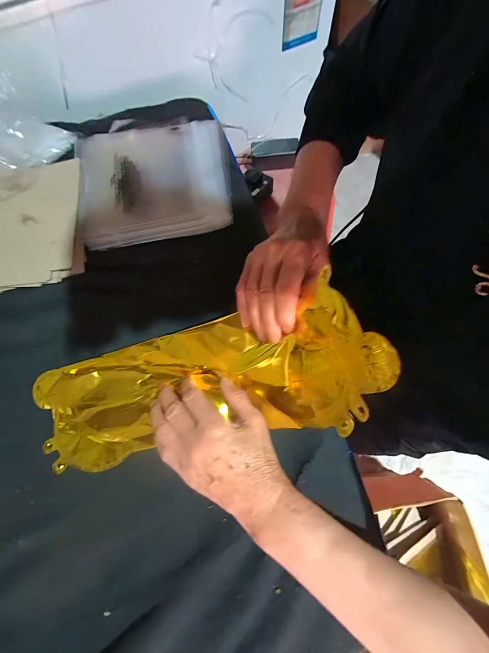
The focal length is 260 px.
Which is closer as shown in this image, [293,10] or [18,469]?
[18,469]

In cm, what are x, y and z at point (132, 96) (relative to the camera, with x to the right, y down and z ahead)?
(-25.1, -51.8, 58.8)

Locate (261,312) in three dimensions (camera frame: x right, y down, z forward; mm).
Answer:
(17, -15, 265)

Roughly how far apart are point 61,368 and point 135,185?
291mm

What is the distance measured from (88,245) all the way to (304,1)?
712 millimetres

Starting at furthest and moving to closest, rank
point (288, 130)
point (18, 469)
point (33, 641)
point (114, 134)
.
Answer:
point (288, 130) → point (114, 134) → point (18, 469) → point (33, 641)

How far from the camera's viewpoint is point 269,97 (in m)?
0.702

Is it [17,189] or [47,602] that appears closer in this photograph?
[47,602]

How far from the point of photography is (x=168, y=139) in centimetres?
43.3

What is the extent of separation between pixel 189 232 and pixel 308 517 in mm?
359

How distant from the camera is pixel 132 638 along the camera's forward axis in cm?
24.5

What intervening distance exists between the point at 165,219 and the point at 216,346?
0.209 meters

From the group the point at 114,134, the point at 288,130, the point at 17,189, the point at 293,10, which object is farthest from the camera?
the point at 288,130

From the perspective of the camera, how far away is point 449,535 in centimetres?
62.1

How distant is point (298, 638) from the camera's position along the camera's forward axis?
0.776ft

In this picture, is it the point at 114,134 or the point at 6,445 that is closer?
the point at 6,445

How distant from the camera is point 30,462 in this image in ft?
1.072

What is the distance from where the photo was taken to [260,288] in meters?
0.257

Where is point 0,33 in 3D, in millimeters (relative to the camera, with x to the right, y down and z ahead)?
(-431, -517, 461)

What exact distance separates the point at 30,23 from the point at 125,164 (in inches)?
12.64

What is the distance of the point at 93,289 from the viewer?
15.13 inches

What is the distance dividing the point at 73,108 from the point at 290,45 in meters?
0.518

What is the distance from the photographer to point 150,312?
419 mm
